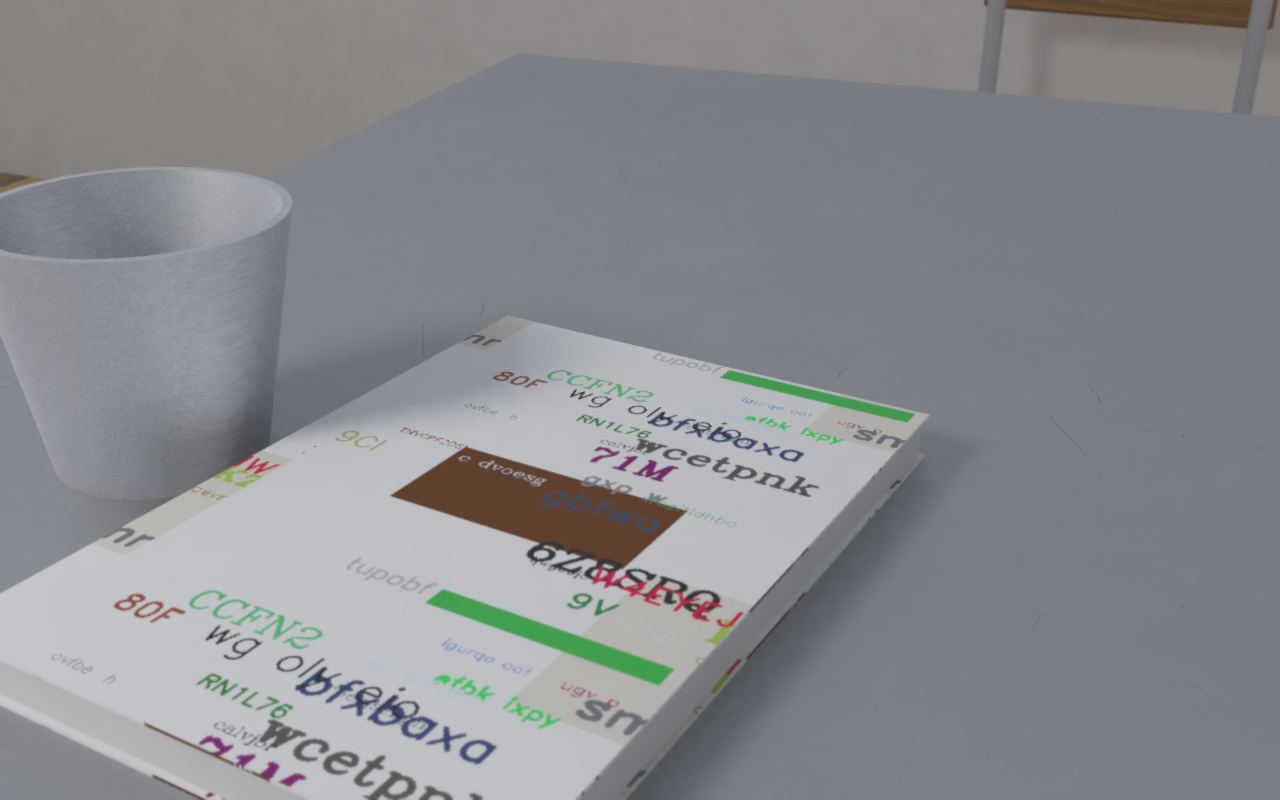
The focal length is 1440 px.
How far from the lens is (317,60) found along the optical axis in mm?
3119

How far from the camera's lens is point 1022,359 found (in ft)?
1.727

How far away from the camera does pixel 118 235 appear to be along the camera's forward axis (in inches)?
17.98

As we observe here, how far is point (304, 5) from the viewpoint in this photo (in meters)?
3.079

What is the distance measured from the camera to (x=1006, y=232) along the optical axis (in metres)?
0.662

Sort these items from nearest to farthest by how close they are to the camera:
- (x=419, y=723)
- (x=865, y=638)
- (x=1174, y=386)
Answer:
(x=419, y=723)
(x=865, y=638)
(x=1174, y=386)

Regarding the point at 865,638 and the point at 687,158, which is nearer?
the point at 865,638

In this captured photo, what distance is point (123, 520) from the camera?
0.410 metres

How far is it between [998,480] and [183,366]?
0.243 meters

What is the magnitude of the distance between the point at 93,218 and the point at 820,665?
0.268 m

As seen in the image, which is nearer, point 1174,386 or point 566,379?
point 566,379

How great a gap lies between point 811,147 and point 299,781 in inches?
22.62

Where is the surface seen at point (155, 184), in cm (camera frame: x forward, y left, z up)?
(45.6, 15.4, 6.8)

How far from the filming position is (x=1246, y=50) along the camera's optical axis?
2.111 metres

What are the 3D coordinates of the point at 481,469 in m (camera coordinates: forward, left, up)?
(0.410, 0.045, -0.020)

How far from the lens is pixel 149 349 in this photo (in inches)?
15.49

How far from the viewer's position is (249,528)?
378mm

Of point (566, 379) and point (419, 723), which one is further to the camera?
point (566, 379)

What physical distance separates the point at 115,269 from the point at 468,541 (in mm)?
117

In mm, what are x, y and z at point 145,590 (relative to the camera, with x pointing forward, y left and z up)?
(350, 120, -46)

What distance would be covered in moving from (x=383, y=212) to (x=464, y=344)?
8.02 inches

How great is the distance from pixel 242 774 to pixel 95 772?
39mm

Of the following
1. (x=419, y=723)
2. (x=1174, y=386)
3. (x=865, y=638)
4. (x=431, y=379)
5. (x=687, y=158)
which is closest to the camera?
(x=419, y=723)
